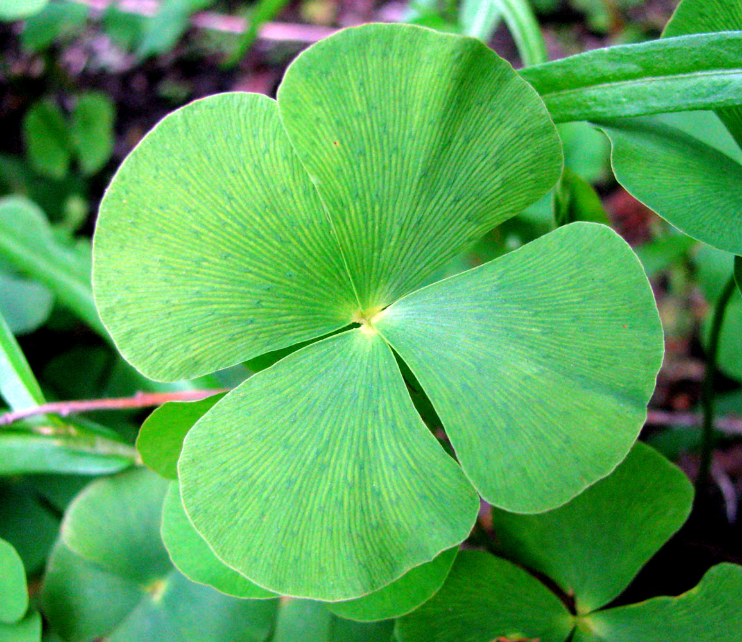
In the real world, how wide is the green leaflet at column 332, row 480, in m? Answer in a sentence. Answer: In reality, the green leaflet at column 332, row 480 is 0.018 meters wide.
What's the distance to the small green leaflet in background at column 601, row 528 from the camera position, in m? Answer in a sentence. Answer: In this image, the depth of the small green leaflet in background at column 601, row 528 is roughly 0.060 meters.
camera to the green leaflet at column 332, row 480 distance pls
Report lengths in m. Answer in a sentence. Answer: The green leaflet at column 332, row 480 appears at a camera distance of 0.048 meters.
